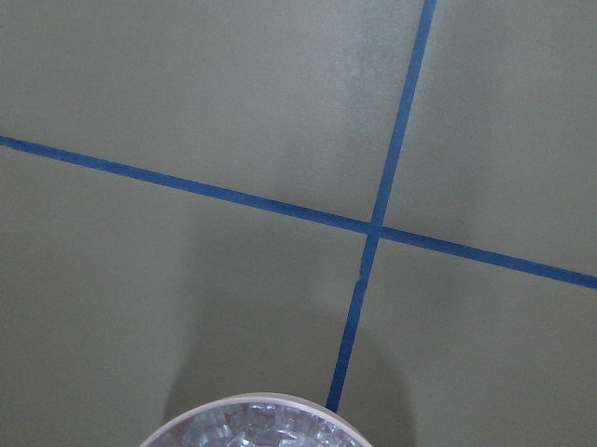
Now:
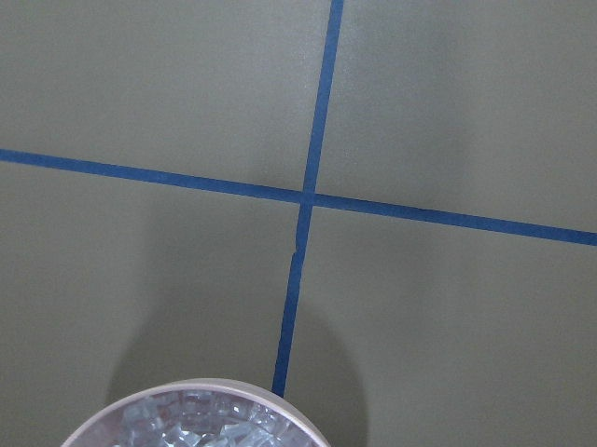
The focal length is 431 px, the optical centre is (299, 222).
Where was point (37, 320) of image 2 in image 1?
[109, 319]
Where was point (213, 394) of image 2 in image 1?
[277, 407]
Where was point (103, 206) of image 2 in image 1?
[181, 218]
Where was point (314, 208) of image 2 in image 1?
[381, 240]
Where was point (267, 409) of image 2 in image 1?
[331, 425]
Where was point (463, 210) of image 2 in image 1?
[523, 257]
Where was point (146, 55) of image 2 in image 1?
[235, 82]
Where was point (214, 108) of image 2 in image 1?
[293, 137]
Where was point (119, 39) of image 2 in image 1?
[212, 65]
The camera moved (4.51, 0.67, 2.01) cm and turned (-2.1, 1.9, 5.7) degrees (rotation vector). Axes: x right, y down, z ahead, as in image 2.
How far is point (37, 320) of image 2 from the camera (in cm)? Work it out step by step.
Match in image 1: (109, 319)
Lens distortion: small
Corrected for the turn = (109, 319) rotated by (2.1, -1.9, -5.7) degrees = (103, 323)
Disparity in x = 103 - 37 = 66 px
Pixels from centre = 103 - 299 = -196 px
Depth = (focal length * move right - pixels from centre * move ahead) / disparity = (431 * 4.51 - (-196) * 2.01) / 66 = (1943.81 - (-393.96)) / 66 = 2337.77 / 66 = 35.4 cm
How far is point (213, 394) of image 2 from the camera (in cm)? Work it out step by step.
Match in image 1: (277, 407)
Lens distortion: small
Corrected for the turn = (277, 407) rotated by (2.1, -1.9, -5.7) degrees = (281, 391)
Disparity in x = 281 - 213 = 68 px
Pixels from centre = 281 - 299 = -18 px
Depth = (focal length * move right - pixels from centre * move ahead) / disparity = (431 * 4.51 - (-18) * 2.01) / 68 = (1943.81 - (-36.18)) / 68 = 1979.99 / 68 = 29.1 cm
